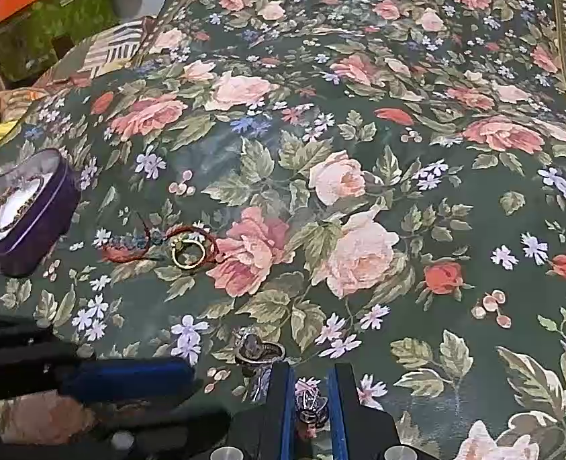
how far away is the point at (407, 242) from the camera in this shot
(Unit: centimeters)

17.8

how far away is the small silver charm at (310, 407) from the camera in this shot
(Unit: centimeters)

12.5

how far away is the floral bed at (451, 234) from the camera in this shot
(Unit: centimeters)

16.6

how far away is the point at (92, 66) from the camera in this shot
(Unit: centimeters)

100.7

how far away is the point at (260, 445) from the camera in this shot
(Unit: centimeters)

8.0

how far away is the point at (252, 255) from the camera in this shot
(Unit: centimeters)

23.3

